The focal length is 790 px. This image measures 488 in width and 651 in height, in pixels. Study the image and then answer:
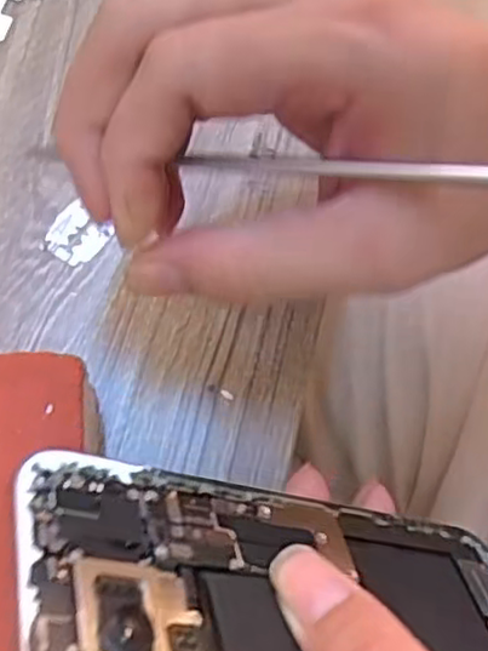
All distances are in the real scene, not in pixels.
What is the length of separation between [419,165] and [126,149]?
7.0cm

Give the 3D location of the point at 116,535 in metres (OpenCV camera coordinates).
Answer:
(-0.030, 0.049, 0.186)

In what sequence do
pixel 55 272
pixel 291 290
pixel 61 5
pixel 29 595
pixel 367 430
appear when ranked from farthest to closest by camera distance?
pixel 367 430
pixel 61 5
pixel 55 272
pixel 291 290
pixel 29 595

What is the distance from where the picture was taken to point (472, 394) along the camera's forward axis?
1.387 ft

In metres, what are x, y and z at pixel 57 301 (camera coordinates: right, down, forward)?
(-0.065, -0.009, 0.271)

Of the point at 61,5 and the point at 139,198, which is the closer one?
the point at 139,198

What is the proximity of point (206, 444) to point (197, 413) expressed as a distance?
10 mm

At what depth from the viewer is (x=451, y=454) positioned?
16.70 inches

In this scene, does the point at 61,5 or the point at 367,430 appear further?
the point at 367,430

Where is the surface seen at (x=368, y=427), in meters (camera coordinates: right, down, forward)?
(0.065, 0.053, 0.426)

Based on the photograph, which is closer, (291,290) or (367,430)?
(291,290)

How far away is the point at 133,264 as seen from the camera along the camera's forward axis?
215 mm

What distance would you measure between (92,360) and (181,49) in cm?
12.1

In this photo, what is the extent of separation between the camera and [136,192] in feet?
0.645

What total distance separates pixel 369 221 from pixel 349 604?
9.0cm

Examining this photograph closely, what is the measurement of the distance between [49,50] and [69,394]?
16.2 centimetres

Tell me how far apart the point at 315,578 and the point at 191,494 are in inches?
1.48

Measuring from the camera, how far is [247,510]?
21.8 cm

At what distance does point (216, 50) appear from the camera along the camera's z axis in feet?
0.587

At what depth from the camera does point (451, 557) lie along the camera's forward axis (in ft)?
0.830

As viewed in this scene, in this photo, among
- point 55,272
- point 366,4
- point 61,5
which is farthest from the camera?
point 61,5

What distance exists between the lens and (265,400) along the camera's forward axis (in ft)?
0.871

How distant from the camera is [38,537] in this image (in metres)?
0.172
